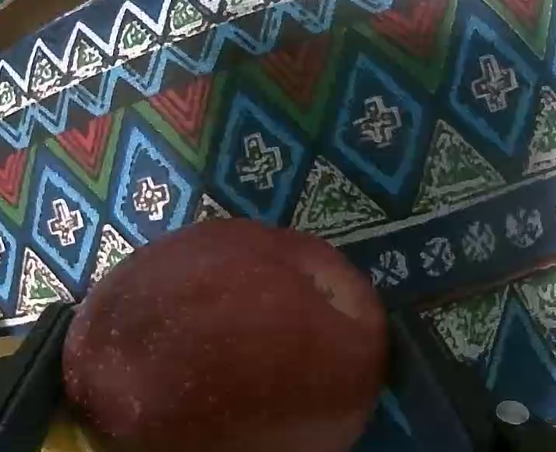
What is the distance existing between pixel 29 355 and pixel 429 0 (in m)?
0.14

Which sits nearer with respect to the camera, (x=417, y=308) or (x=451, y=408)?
(x=451, y=408)

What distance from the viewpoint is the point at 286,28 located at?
0.13 metres

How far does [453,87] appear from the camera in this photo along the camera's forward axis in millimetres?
125

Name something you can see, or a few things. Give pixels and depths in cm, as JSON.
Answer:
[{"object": "dark red apple", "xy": [226, 364], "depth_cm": 8.1}]

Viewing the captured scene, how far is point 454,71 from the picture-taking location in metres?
0.12

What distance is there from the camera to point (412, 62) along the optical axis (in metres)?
0.13

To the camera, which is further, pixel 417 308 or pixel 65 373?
pixel 417 308

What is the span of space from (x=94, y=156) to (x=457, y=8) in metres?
0.12

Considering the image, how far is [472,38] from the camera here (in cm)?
12.1

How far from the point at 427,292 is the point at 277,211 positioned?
0.05 meters

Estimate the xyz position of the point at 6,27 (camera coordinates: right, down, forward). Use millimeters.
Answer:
(-176, -129, 260)

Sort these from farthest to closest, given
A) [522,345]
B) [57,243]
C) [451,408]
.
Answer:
[57,243] → [522,345] → [451,408]

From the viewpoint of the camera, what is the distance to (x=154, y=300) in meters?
0.09

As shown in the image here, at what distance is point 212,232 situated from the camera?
0.318 feet

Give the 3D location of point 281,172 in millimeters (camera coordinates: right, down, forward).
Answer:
(1, -16, 141)

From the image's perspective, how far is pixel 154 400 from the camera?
0.08m

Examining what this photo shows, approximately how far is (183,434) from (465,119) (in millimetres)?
107
